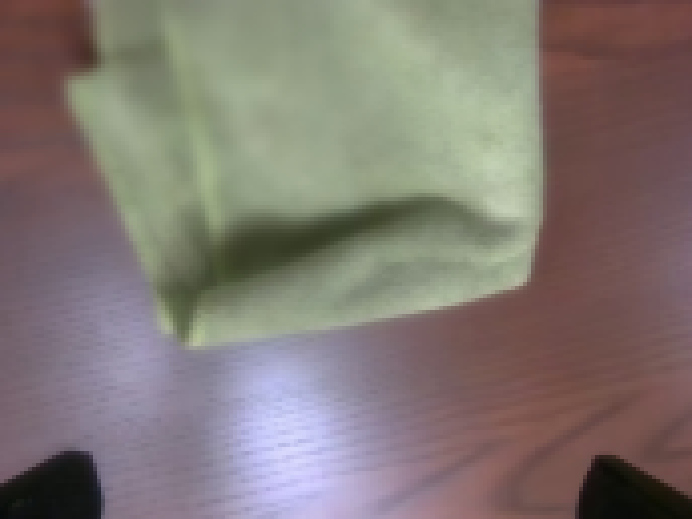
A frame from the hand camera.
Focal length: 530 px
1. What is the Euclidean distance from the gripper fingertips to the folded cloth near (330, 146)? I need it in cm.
12.8 cm
